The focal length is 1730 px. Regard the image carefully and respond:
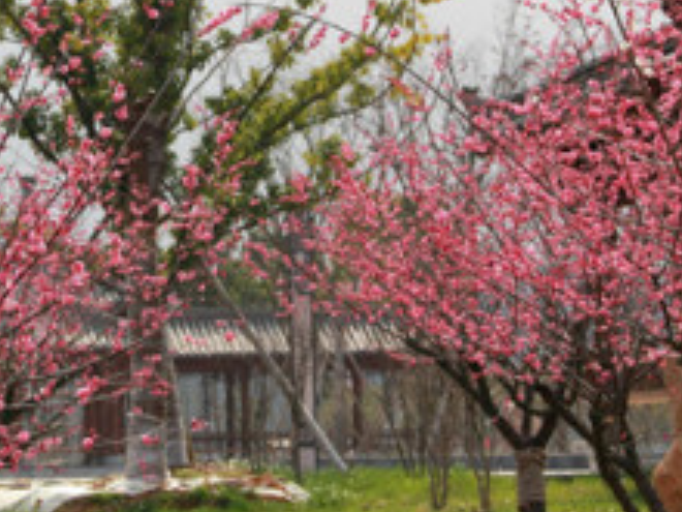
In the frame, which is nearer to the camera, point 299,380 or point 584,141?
point 584,141

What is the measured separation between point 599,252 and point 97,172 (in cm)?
342

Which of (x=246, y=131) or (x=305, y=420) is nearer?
(x=246, y=131)

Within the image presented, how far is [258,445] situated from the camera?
3236 cm

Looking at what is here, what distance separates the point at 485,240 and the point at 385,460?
17159 millimetres

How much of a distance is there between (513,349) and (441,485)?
27.2 feet

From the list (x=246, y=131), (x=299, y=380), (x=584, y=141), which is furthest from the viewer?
(x=299, y=380)

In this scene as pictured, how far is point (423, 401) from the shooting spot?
24170mm

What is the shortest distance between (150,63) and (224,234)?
2.58 metres

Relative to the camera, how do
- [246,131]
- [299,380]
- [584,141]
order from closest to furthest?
[584,141], [246,131], [299,380]

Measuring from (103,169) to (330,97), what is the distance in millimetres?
14010

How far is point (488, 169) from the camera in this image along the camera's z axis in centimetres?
1619

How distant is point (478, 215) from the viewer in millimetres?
14648

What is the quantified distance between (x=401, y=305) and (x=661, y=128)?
7699mm

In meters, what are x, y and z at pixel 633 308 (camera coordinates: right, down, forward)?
(2.04, 0.36, 12.29)

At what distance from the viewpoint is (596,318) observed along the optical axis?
11.9 meters

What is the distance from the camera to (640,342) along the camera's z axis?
1145 centimetres

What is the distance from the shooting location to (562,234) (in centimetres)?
1146

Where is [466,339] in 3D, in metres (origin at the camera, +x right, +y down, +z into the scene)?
(0.99, 0.66, 13.94)

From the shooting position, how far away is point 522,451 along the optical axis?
15.5 m

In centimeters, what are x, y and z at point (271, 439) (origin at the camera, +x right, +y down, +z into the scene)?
(-153, 394, 3770)

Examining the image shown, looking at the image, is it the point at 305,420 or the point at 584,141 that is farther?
the point at 305,420

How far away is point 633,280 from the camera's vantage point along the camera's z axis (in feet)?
35.7
